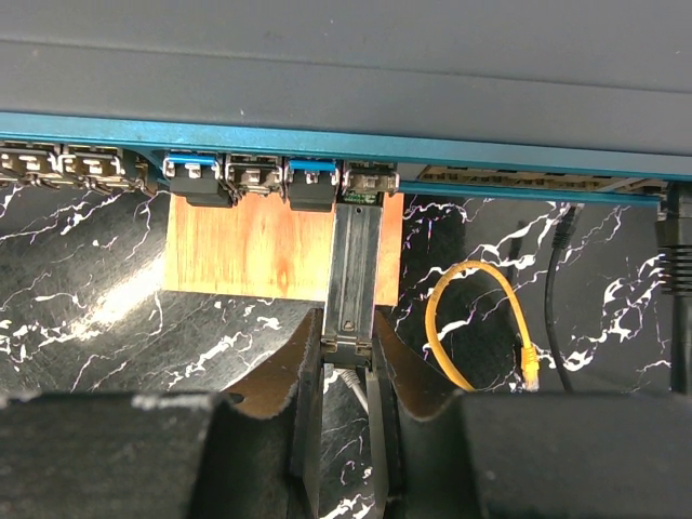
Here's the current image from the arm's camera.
[request] Depth to the spot at pixel x=502, y=82, please.
A) 101 mm
B) 46 mm
C) 68 mm
[reply] A)
[request] How do the spot at pixel x=241, y=329 and the spot at pixel x=676, y=269 compare, which is closer to the camera?
A) the spot at pixel x=676, y=269
B) the spot at pixel x=241, y=329
[reply] A)
[request] Distance of the spot at pixel x=531, y=150 from the lens?
A) 183 mm
B) 100 mm
[reply] B)
[request] Tell me whether the spot at pixel x=364, y=421 is closer to the camera than the spot at pixel x=340, y=267.
A) Yes
B) No
[reply] B)
[request] What's the camera depth reading for the spot at pixel x=543, y=236?
A) 412 mm
B) 278 mm
C) 610 mm
D) 904 mm
[reply] A)
[request] Find the distance between the spot at pixel x=502, y=82 and the spot at pixel x=364, y=421.
A) 359 mm
B) 84 mm
C) 741 mm
D) 174 mm
[reply] A)
